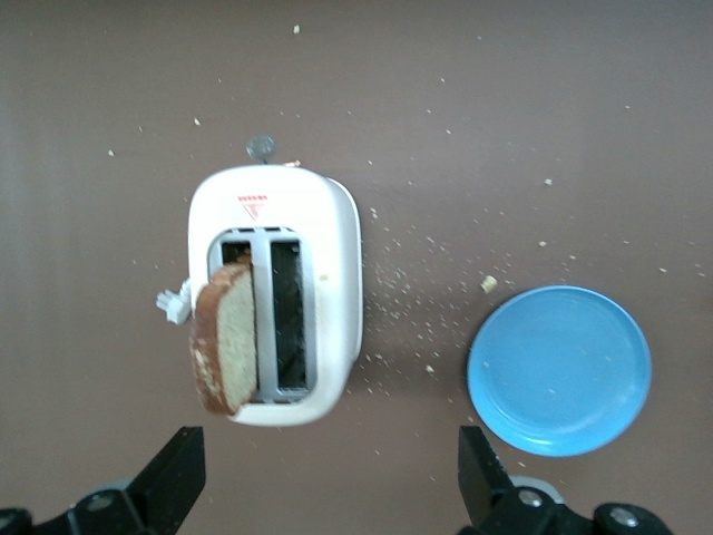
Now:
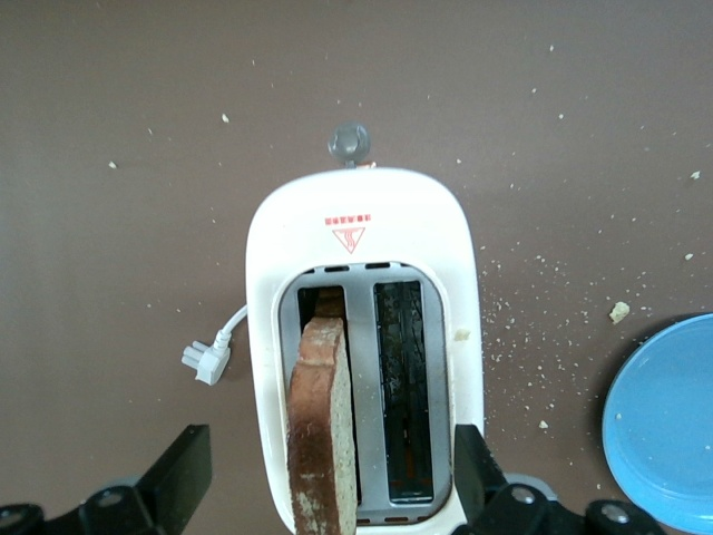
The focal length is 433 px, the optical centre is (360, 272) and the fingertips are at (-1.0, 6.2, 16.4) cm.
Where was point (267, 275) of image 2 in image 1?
[201, 233]
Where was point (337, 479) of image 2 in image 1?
[222, 349]
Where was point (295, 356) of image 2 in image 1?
[210, 280]
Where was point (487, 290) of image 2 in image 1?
[389, 262]
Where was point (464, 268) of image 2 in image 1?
[328, 233]
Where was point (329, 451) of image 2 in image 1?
[215, 329]
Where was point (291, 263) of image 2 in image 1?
[216, 225]
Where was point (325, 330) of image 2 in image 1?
[233, 267]
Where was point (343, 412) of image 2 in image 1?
[239, 319]
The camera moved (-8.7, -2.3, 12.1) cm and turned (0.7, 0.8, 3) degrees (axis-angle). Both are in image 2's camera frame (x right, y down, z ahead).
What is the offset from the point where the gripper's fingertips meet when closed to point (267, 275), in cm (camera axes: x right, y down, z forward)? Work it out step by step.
In image 1: (201, 233)
Lens distortion: small
With the camera's turn undone = (201, 233) rotated by (-0.7, -0.8, -3) degrees = (193, 247)
Parallax in x = 193 - 267 = -74 px
Pixels from centre = 193 - 360 = -167 px
Depth = (focal length * move right - pixels from centre * move ahead) / parallax = (433 * (-8.7) - (-167) * 12.1) / (-74) = (-3767.1 - (-2020.7)) / (-74) = -1746.4 / (-74) = 23.6 cm
Right of the camera = (x - centre x) * depth / focal length = (267 - 360) * 23.6 / 433 = -5.1 cm
Down from the camera = (y - centre y) * depth / focal length = (275 - 272) * 23.6 / 433 = 0.2 cm
Offset = (right, down, depth) - fingertips = (-5.1, 0.2, 23.6) - (-1.0, 6.2, 16.4) = (-4.1, -6.0, 7.2) cm
Would the fingertips close on that exact spot? no
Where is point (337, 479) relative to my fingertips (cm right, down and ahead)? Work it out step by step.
In image 1: (222, 349)
Lens distortion: small
With the camera's turn undone = (222, 349) rotated by (-0.7, -0.8, -3) degrees = (219, 362)
Parallax in x = 219 - 337 = -118 px
Pixels from centre = 219 - 360 = -141 px
Depth = (focal length * move right - pixels from centre * move ahead) / parallax = (433 * (-8.7) - (-141) * 12.1) / (-118) = (-3767.1 - (-1706.1)) / (-118) = -2061 / (-118) = 17.5 cm
Right of the camera = (x - centre x) * depth / focal length = (337 - 360) * 17.5 / 433 = -0.9 cm
Down from the camera = (y - centre y) * depth / focal length = (479 - 272) * 17.5 / 433 = 8.4 cm
Offset = (right, down, depth) - fingertips = (-0.9, 8.4, 17.5) - (-1.0, 6.2, 16.4) = (0.1, 2.2, 1.1) cm
Would the fingertips close on that exact spot? no
